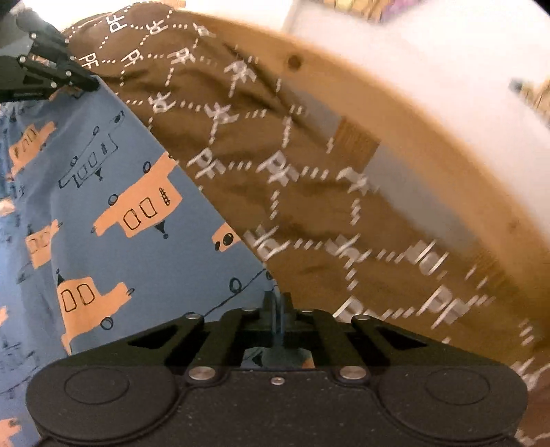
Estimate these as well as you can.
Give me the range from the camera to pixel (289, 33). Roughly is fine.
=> Pixel (289, 33) sits about 30 centimetres away.
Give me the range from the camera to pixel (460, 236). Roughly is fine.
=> Pixel (460, 236) sits about 21 centimetres away.
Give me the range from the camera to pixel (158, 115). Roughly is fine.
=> Pixel (158, 115) sits about 24 centimetres away.
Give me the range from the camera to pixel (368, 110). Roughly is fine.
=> Pixel (368, 110) sits about 23 centimetres away.
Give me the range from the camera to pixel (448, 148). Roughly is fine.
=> Pixel (448, 148) sits about 19 centimetres away.
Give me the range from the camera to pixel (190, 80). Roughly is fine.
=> Pixel (190, 80) sits about 24 centimetres away.
